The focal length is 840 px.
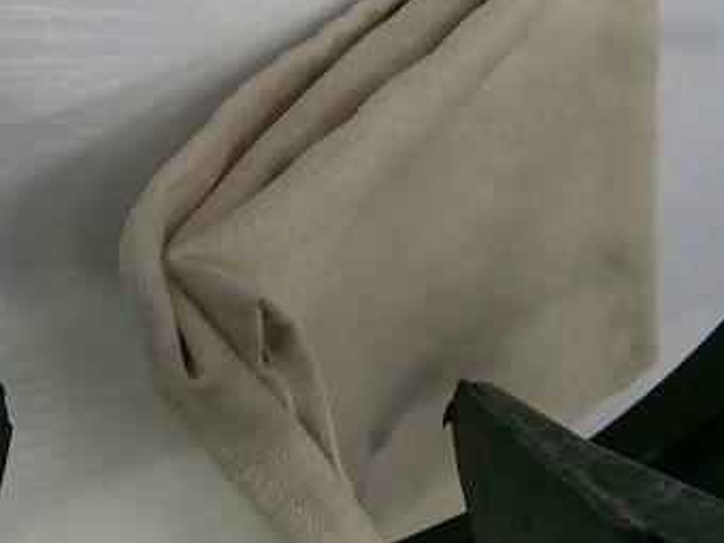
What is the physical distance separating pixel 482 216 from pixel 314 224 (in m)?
0.083

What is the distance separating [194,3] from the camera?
175 mm

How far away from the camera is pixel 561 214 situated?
31.8 centimetres

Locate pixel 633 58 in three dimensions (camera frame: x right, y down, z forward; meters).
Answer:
(0.095, -0.075, 0.312)

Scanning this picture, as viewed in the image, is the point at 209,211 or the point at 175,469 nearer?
the point at 209,211

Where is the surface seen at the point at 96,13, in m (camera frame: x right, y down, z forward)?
(-0.052, -0.050, 0.159)

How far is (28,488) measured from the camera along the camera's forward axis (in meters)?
0.091

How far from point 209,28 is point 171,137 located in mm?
25

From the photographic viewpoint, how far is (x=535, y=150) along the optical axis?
0.944 ft

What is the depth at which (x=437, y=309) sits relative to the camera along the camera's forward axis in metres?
0.279

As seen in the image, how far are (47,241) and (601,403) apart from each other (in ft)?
1.044

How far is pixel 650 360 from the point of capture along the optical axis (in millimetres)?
443

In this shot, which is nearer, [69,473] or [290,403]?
[69,473]

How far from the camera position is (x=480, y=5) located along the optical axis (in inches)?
9.18

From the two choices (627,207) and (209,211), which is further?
(627,207)

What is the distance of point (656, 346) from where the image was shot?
443mm

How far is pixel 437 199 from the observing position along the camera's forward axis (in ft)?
0.837

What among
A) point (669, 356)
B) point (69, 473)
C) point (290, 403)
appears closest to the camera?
point (69, 473)

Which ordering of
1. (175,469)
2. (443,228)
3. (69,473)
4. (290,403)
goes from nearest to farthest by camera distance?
1. (69,473)
2. (290,403)
3. (175,469)
4. (443,228)

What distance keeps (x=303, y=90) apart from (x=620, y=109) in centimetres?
15.8

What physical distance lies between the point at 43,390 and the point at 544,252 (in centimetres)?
19.9

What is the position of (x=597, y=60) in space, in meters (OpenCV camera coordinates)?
(0.079, -0.071, 0.296)
